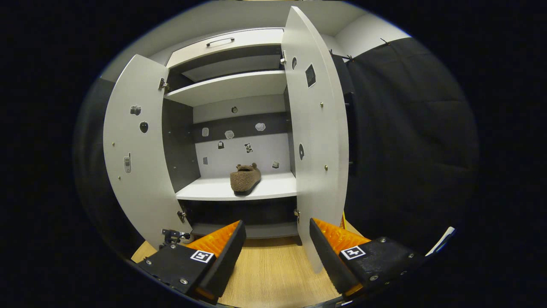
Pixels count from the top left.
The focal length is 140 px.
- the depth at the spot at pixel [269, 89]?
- Depth: 56.1 centimeters.
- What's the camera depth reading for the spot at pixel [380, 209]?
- About 71.5 centimeters.
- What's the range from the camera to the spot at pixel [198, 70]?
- I'd say 48.1 centimeters.
